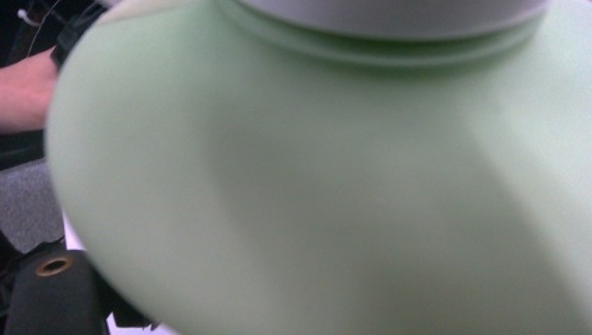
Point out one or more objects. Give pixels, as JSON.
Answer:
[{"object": "green bottle", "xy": [335, 182]}]

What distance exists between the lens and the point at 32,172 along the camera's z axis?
3.696 ft

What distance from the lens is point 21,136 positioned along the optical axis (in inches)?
11.66
